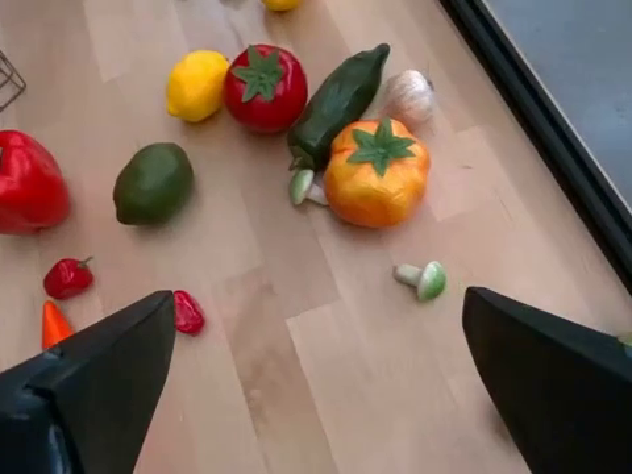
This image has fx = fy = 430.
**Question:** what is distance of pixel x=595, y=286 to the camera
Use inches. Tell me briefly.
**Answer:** That's 13.2 inches.

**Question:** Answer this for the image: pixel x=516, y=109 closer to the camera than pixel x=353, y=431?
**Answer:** No

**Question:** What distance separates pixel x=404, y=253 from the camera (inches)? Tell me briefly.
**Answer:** It's 13.7 inches away.

